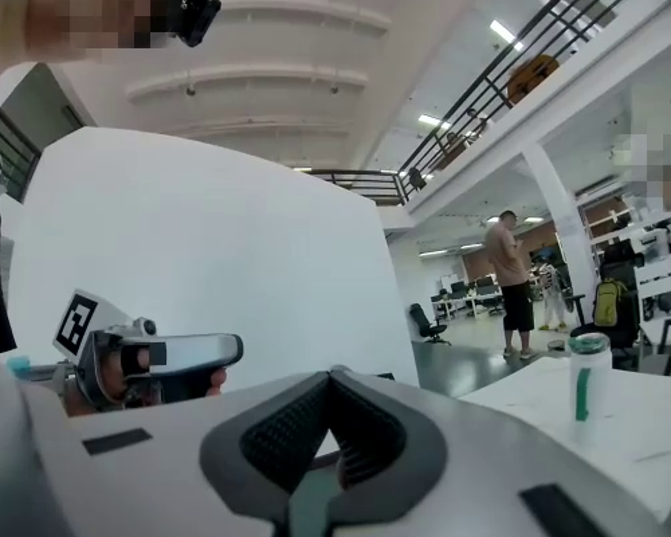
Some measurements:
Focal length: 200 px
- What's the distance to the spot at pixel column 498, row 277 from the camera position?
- About 199.5 centimetres from the camera.
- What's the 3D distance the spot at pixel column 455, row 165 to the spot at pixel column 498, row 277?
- Roughly 164.4 centimetres in a straight line.
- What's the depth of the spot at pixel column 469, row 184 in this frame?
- Close to 241.5 centimetres.
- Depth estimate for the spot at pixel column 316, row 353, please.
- Maybe 129.8 centimetres.
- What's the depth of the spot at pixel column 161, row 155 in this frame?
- Around 126.0 centimetres.
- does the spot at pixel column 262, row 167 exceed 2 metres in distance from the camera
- No.
